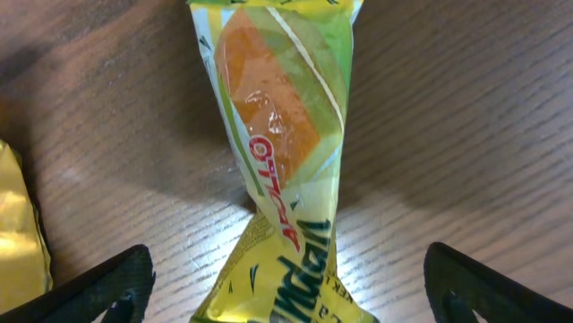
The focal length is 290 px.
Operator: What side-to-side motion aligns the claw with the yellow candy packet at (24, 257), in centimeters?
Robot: Approximately 10.6 cm to the left.
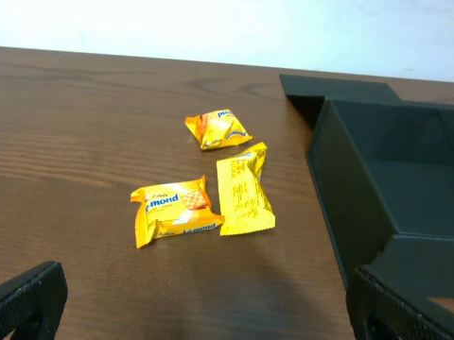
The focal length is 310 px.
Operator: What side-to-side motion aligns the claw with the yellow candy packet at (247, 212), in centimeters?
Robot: Approximately 3.9 cm to the right.
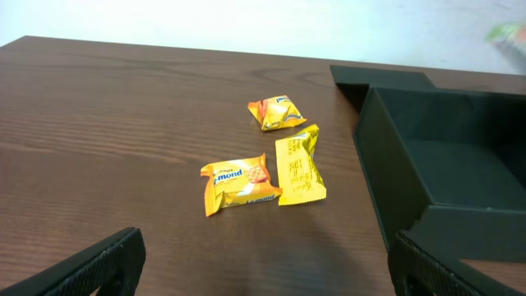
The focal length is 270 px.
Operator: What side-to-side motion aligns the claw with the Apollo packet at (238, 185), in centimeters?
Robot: Approximately 2.6 cm to the left.
